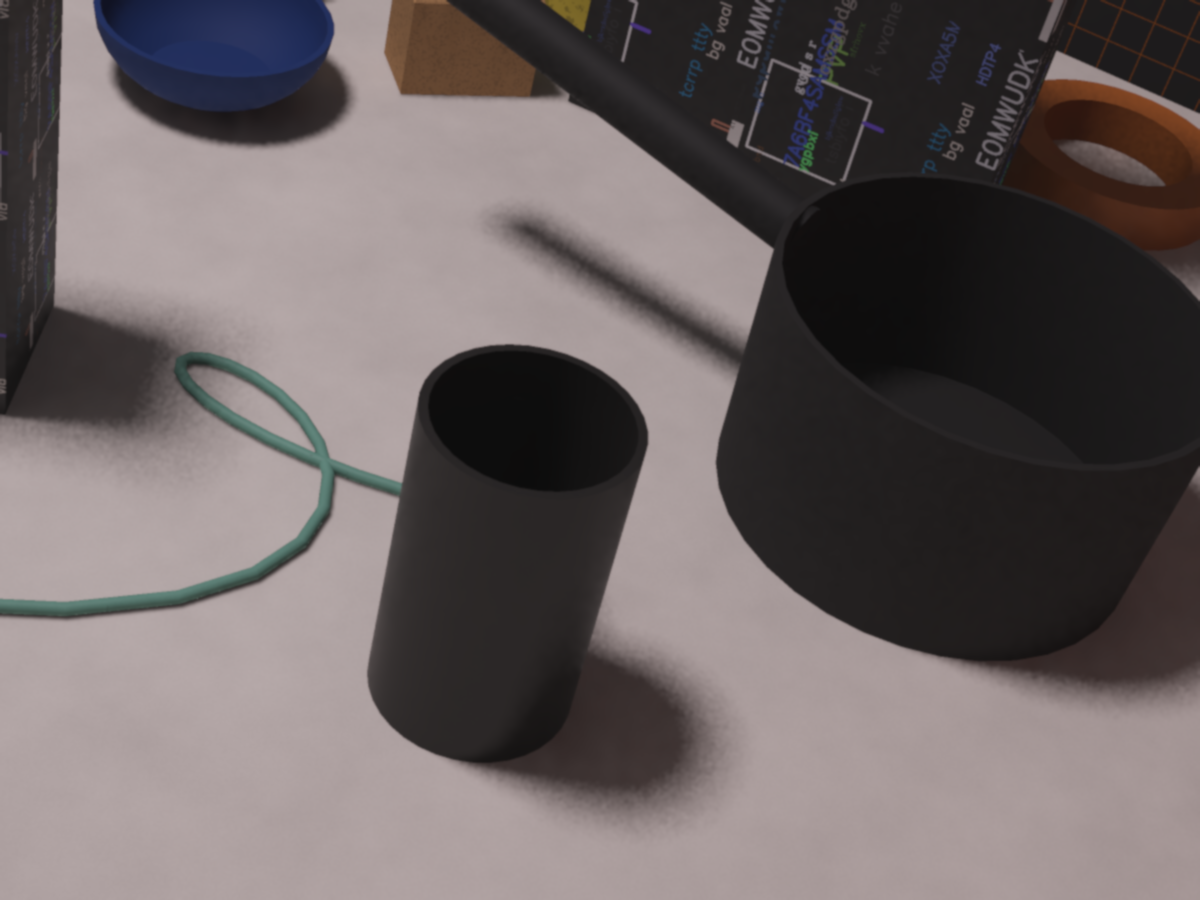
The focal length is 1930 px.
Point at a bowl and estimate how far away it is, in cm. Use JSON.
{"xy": [217, 48], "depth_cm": 88.2}
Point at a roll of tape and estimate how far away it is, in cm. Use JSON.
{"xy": [1125, 135], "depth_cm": 98.7}
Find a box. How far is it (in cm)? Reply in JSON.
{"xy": [450, 54], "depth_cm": 88.4}
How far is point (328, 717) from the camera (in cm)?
60.7
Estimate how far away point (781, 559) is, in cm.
69.4
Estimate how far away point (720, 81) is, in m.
0.876
